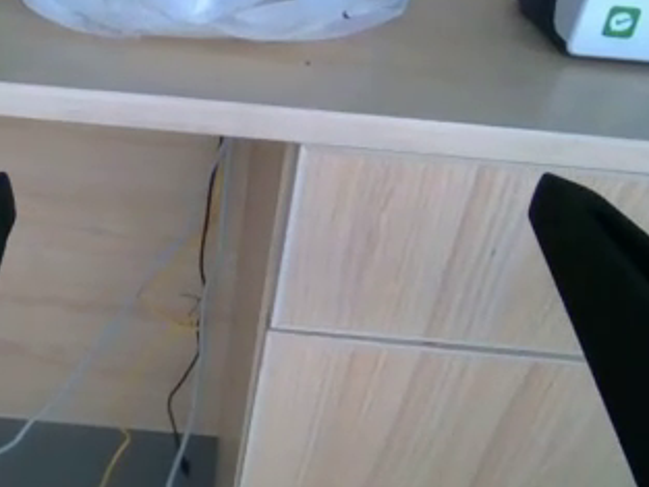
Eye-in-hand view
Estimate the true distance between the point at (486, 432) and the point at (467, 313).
about 4.4 in
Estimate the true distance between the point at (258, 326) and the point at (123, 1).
about 8.7 in
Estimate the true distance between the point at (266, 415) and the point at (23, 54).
about 10.9 in
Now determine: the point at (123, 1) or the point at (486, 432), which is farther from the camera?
the point at (486, 432)
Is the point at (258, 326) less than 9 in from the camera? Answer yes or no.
no
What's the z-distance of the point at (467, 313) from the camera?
about 16.2 in
